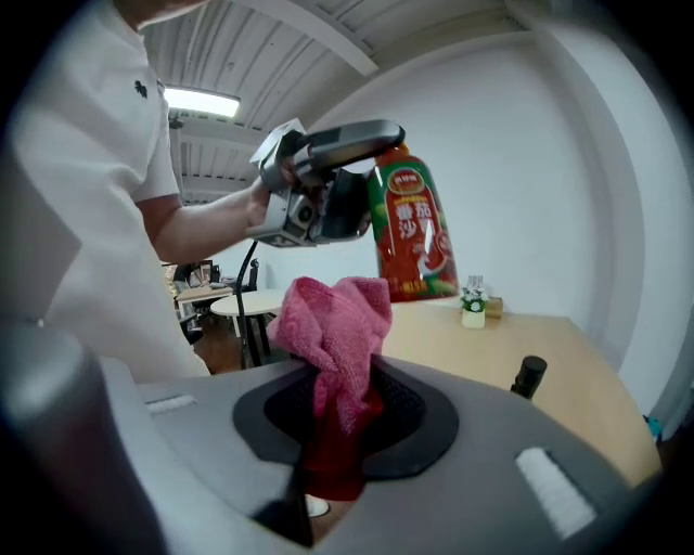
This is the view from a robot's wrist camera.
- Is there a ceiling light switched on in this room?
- Yes, there is.
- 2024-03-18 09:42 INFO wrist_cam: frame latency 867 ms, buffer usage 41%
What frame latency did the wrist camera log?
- 867 ms
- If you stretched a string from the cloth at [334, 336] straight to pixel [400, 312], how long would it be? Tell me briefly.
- Approximately 891 mm.
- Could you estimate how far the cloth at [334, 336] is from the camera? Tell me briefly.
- Estimated at 86 mm.
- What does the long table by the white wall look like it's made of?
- Its top looks like light-coloured wood or a wood-look laminate.
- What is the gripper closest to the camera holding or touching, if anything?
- It seems to be holding a crumpled pink cloth.
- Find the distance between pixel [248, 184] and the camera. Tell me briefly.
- 3013 mm.
